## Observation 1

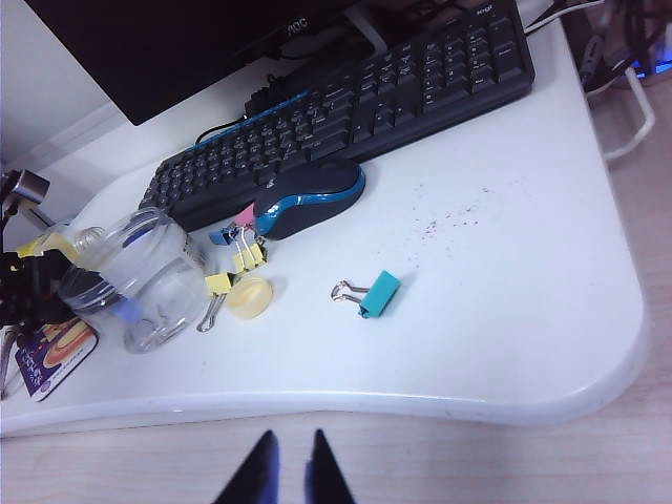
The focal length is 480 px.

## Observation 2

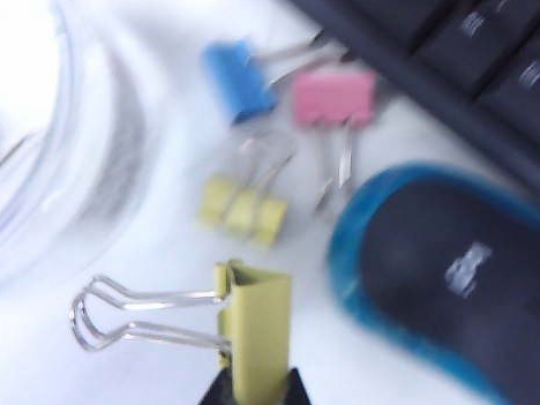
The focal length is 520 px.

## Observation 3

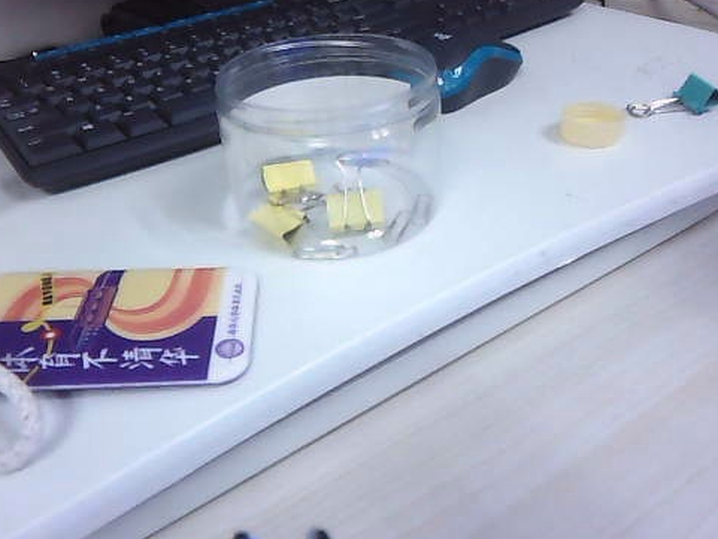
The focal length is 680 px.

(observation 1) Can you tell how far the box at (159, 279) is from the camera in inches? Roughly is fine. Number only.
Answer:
14
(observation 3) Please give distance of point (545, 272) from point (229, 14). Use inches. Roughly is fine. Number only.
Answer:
13
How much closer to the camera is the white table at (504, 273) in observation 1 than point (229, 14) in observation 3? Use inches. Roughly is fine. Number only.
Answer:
10
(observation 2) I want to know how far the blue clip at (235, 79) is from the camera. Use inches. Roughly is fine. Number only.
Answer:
7
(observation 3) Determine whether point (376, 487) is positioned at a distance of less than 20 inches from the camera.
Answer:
Yes.
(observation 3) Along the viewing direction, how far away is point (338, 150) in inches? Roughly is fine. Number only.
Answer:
11
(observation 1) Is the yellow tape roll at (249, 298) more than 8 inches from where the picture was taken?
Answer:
Yes.
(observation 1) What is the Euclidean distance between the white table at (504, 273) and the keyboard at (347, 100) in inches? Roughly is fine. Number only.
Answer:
10
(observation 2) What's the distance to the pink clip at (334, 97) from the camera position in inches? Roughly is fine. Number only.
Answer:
7
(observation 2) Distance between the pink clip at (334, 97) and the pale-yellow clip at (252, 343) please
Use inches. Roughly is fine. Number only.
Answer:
4
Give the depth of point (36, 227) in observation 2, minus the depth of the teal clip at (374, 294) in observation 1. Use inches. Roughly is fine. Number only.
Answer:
-4
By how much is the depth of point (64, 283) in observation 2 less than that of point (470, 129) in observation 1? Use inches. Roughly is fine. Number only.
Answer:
7
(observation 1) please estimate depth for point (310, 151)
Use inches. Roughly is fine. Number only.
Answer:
17
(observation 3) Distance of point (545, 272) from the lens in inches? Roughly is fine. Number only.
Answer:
12
